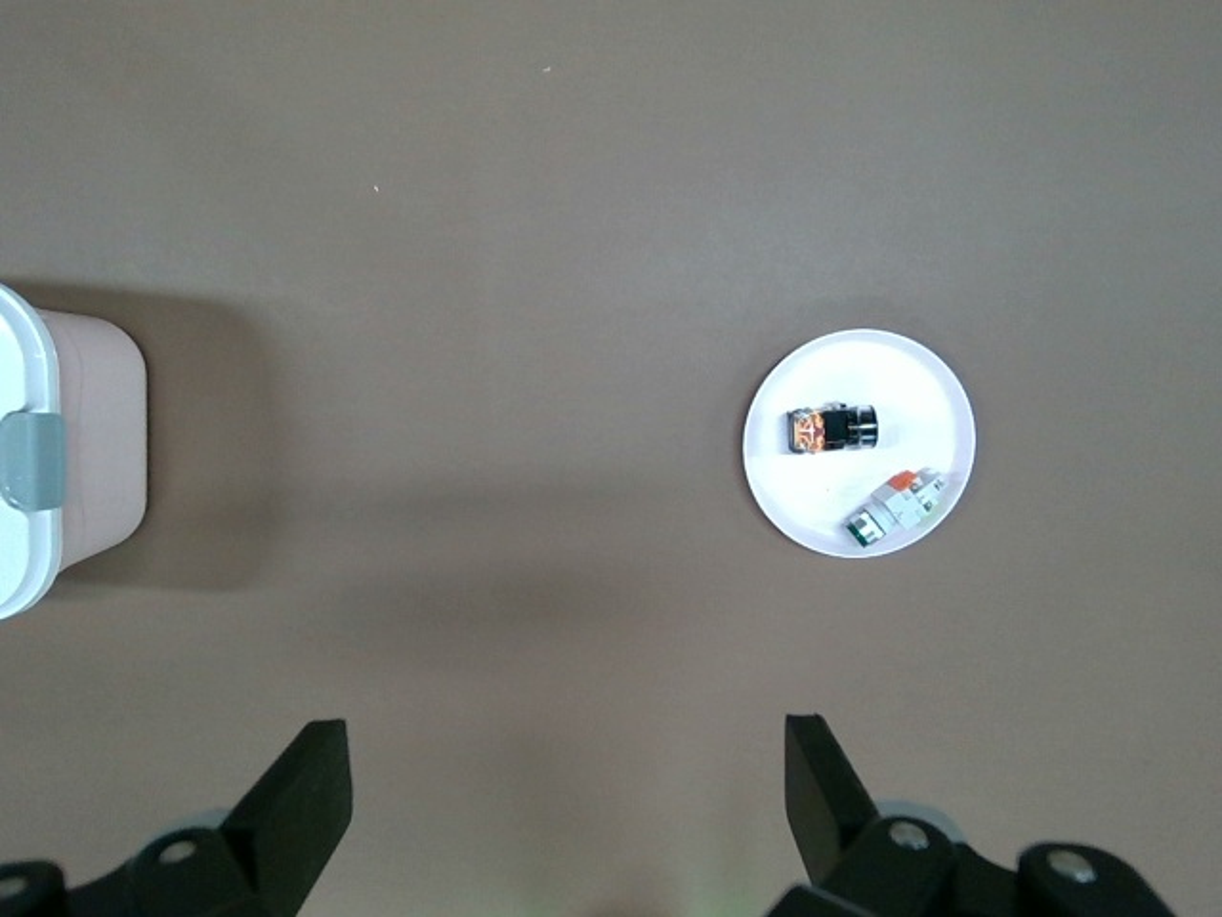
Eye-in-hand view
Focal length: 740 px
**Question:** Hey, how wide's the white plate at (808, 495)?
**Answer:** 0.184m

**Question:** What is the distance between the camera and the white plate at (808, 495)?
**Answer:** 0.614m

